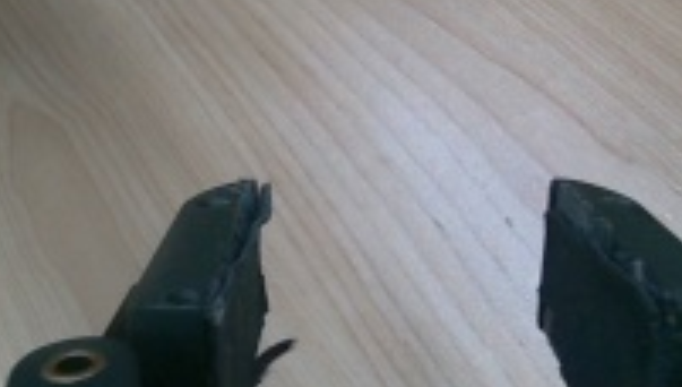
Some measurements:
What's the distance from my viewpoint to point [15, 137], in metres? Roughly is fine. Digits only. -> 0.24
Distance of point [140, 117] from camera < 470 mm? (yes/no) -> Yes
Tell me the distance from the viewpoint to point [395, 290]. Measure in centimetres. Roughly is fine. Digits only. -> 18
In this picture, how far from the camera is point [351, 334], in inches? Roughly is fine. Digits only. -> 7
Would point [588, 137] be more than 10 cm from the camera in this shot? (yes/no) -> Yes
